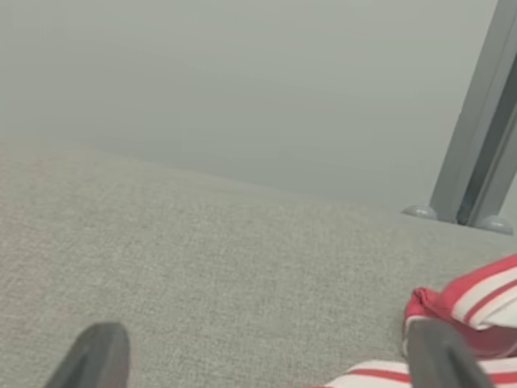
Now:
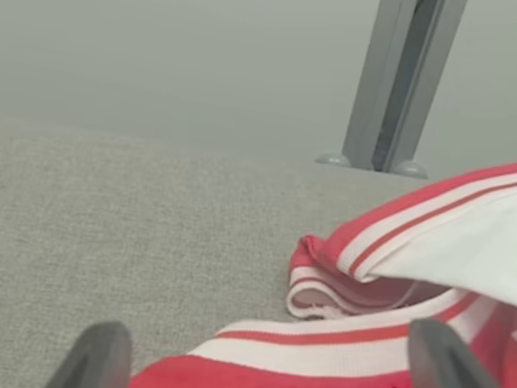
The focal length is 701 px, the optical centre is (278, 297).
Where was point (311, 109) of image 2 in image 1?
[403, 161]
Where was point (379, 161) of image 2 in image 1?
[464, 215]
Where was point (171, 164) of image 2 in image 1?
[289, 212]
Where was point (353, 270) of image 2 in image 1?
[468, 319]
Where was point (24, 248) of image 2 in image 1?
[170, 283]
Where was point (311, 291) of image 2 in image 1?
hidden
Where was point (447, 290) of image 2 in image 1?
out of view
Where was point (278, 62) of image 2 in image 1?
[375, 116]
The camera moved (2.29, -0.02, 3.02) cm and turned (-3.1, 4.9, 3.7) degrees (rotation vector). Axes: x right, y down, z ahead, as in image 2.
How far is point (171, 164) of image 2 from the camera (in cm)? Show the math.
In image 1: (289, 212)
Lens distortion: small
Corrected for the turn = (289, 212) rotated by (3.1, -4.9, -3.7) degrees = (222, 174)
Shift in x = 222 - 171 = 51 px
Pixels from centre = 222 - 278 = -56 px
Depth = (focal length × move right - pixels from centre × move ahead) / shift = (701 × 2.29 - (-56) × 3.02) / 51 = (1605.29 - (-169.12)) / 51 = 1774.41 / 51 = 34.8 cm
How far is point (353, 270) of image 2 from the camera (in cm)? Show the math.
In image 1: (468, 319)
Lens distortion: small
Corrected for the turn = (468, 319) rotated by (3.1, -4.9, -3.7) degrees = (405, 271)
Shift in x = 405 - 353 = 52 px
Pixels from centre = 405 - 278 = 127 px
Depth = (focal length × move right - pixels from centre × move ahead) / shift = (701 × 2.29 - 127 × 3.02) / 52 = (1605.29 - 383.54) / 52 = 1221.75 / 52 = 23.5 cm
